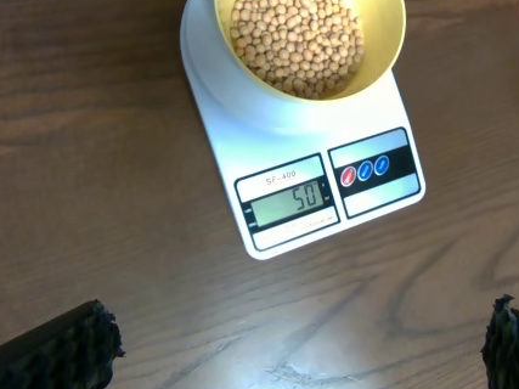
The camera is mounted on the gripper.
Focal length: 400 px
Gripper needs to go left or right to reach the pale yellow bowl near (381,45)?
right
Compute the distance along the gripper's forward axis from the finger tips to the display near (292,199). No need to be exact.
19 cm
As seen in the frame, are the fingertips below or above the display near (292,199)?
below
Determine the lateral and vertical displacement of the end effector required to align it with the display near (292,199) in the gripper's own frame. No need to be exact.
left 1 cm; down 6 cm
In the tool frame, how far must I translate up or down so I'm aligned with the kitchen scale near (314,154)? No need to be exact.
down 3 cm
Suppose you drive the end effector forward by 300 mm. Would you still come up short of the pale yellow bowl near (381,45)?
no
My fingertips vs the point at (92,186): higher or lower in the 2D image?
lower
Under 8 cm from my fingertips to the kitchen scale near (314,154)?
no
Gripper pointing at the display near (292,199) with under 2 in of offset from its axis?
no
